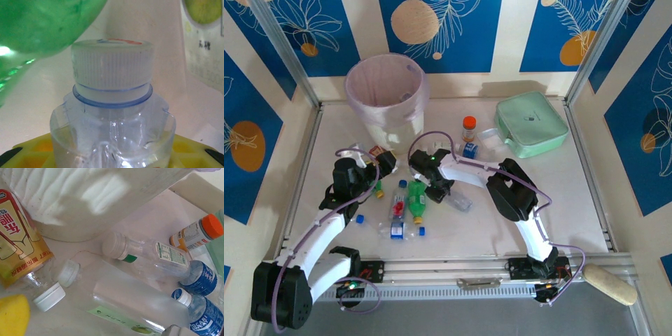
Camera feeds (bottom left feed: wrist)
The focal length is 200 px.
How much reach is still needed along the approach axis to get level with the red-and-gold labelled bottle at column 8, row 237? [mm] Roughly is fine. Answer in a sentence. Counting only the direction the gripper points, the red-and-gold labelled bottle at column 8, row 237 is ahead of the jaw tips by 94 mm.
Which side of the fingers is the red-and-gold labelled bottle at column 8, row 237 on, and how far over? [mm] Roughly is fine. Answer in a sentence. Measured left/right from the fingertips, the red-and-gold labelled bottle at column 8, row 237 sits 111 mm left.
